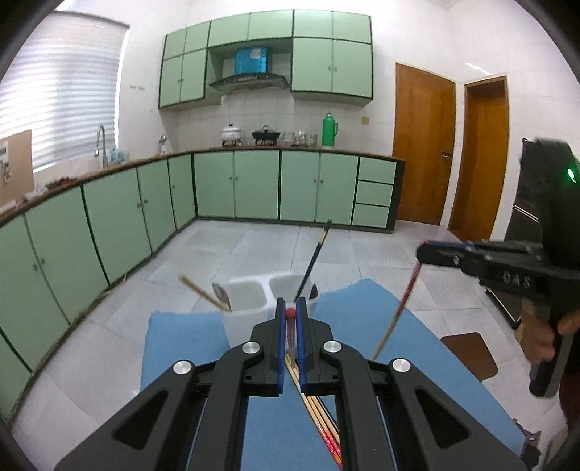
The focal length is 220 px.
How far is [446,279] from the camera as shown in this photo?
1435mm

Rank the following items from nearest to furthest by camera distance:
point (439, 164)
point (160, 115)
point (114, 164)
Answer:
point (114, 164) → point (160, 115) → point (439, 164)

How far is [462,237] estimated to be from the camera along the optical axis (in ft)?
7.030

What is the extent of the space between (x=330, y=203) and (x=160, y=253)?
5.260 ft

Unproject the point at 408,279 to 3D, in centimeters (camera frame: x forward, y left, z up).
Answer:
(142.9, -85.5, -23.7)

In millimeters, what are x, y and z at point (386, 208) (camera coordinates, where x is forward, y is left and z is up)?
(2018, -944, 373)

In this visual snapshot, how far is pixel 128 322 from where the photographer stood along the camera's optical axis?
937 mm

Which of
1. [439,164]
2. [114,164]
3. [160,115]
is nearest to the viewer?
[114,164]

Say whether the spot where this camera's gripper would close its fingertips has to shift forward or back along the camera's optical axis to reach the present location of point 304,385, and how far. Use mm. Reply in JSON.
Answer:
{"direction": "back", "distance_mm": 66}

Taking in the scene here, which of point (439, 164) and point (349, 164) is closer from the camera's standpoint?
point (349, 164)

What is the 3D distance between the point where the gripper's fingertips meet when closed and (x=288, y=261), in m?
1.495

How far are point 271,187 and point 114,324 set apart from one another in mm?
1751

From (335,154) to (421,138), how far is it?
1.260 metres

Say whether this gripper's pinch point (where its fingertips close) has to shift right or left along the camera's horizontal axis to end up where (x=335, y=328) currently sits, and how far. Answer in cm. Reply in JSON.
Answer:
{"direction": "right", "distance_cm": 9.1}

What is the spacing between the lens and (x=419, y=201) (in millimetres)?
2438

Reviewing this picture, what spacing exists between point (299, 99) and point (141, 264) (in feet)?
7.238

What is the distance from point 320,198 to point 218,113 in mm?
1636

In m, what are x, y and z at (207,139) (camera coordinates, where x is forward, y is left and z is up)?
(2.390, 1.024, 1.328)

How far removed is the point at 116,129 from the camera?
53.82 inches

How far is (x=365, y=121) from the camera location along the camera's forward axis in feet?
6.951

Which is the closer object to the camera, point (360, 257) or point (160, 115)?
point (360, 257)

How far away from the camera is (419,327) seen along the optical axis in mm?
400

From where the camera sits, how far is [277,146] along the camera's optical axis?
6.300 feet

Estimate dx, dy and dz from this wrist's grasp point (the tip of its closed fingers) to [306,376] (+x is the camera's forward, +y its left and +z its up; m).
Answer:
(-0.064, -0.006, -0.009)

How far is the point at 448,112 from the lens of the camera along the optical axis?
184.3 cm

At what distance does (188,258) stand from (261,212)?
90.9cm

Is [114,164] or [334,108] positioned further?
[334,108]
